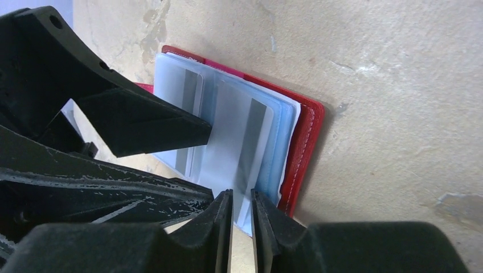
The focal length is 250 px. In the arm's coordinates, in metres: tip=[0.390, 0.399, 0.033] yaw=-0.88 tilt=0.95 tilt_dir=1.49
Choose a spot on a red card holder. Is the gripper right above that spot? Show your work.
Red card holder: pixel (304, 137)
Going straight down, the gripper lands at: (242, 183)
Error right in the image ≈ 0.032 m
Error up in the image ≈ 0.031 m
Image right, in the arm's axes = (cos(yaw), sin(yaw)) = (cos(-0.88), sin(-0.88)) = (0.637, -0.771)
Image up, in the arm's axes = (-sin(yaw), cos(yaw)) = (0.771, 0.637)
Move = error right × image right + error up × image up = 0.032 × (0.637, -0.771) + 0.031 × (0.771, 0.637) = (0.044, -0.005) m
Goal = tip + move = (0.390, 0.399) + (0.044, -0.005) = (0.434, 0.394) m
Length of the move = √(0.044² + (-0.005)²) = 0.044 m
Lined up (within 0.02 m)? 0.044 ≥ 0.02, so no
